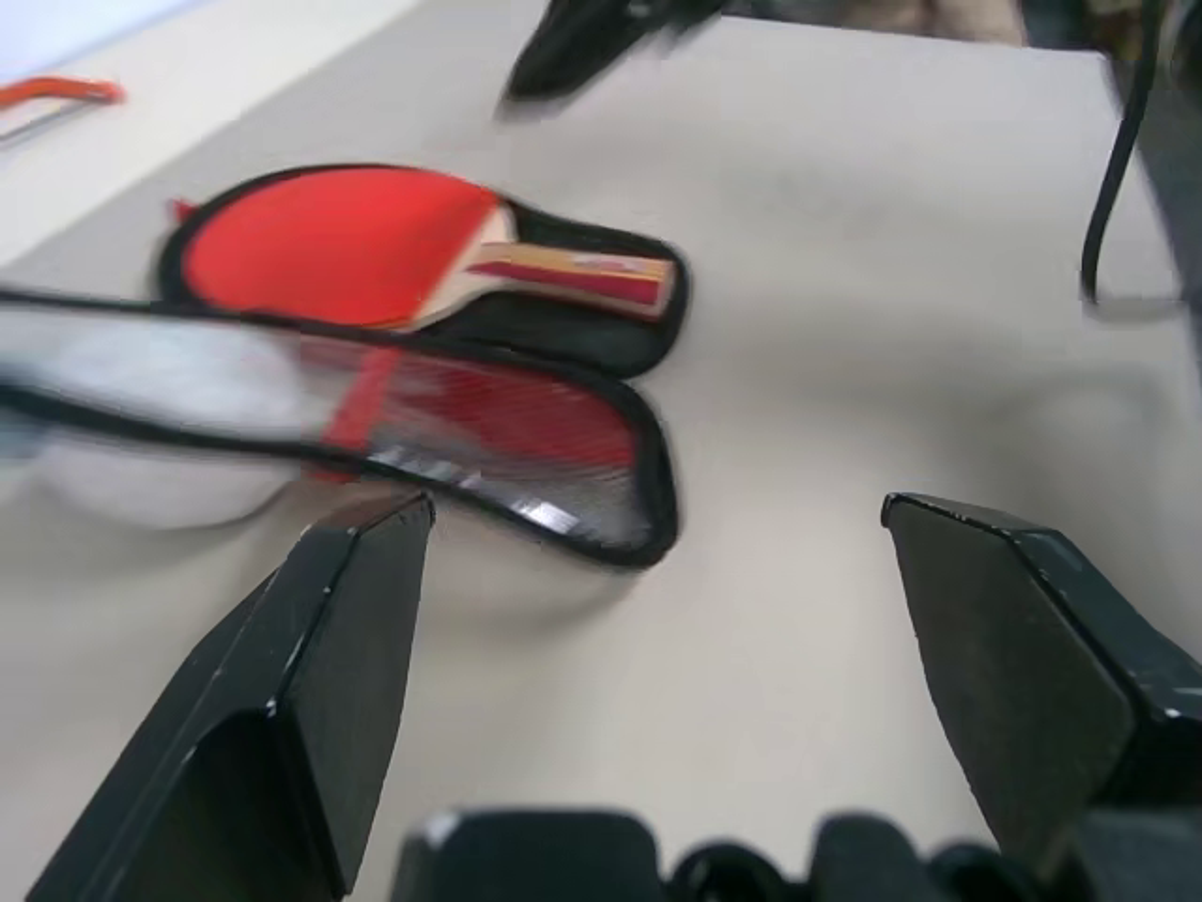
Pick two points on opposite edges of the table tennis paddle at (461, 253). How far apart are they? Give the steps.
Actual span: about 25.6 cm
Endpoints: (196, 230), (673, 272)
Span in pixels = sqrt((673 - 196)^2 + (272 - 230)^2) = 479 px
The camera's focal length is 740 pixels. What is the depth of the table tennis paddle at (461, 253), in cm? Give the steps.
Distance from the camera = focal length * actual span / span in pixels = 740 * 25.6 / 479 = 39.5 cm
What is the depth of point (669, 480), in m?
0.280
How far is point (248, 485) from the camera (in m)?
0.270
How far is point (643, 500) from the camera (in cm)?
27.1
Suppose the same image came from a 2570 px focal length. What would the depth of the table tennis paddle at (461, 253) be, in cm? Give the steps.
Distance from the camera = focal length * actual span / span in pixels = 2570 * 25.6 / 479 = 137.4 cm
